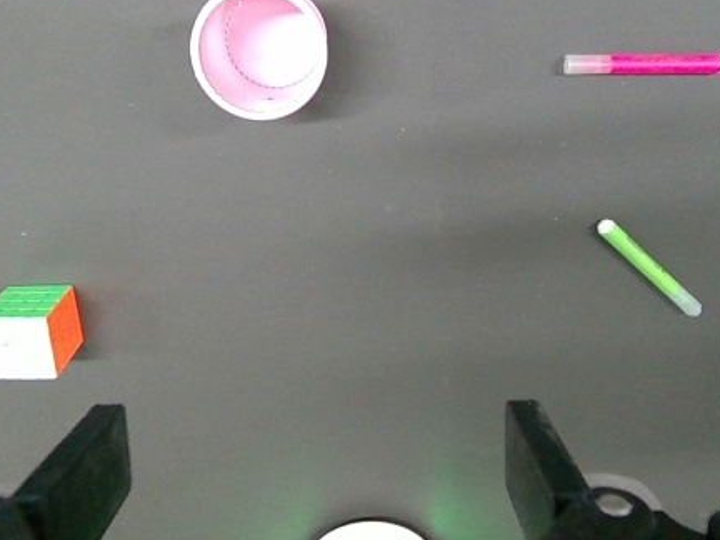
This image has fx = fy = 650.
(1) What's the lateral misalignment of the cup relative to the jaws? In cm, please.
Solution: left: 7.2
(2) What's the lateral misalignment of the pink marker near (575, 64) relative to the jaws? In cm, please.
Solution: right: 18.4
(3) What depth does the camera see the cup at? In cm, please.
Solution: 51.6
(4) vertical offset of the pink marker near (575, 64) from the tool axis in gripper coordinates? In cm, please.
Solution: up: 14.1
